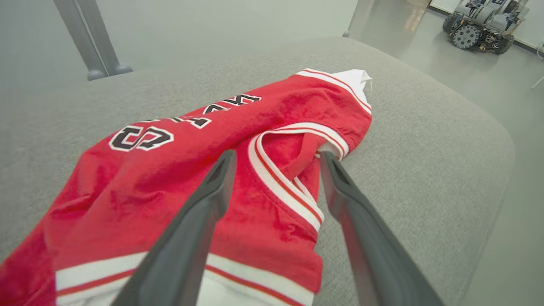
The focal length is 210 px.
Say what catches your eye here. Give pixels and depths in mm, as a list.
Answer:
- wheeled machine [480, 25]: 1860 mm
- garment [170, 170]: 148 mm

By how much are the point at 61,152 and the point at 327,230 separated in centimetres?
27.2

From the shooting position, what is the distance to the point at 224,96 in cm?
29.1

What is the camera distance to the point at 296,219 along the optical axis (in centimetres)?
15.4

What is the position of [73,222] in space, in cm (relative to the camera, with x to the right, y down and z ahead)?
(-12.8, 5.0, 12.8)

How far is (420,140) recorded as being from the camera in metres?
0.297

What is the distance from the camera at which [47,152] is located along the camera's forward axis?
7.81 inches

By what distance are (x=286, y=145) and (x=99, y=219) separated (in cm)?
14.4

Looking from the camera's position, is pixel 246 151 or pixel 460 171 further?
pixel 460 171

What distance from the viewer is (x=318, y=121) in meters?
0.217

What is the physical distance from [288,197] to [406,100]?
12.92 inches

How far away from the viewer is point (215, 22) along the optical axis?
2.053 feet

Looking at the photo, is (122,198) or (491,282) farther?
(491,282)

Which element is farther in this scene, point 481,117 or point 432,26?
point 432,26

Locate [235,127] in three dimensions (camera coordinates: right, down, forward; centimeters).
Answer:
(-3.1, -1.6, 18.2)

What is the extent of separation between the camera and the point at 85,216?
0.121 meters

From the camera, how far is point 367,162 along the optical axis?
0.248 m

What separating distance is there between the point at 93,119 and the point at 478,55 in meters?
3.036
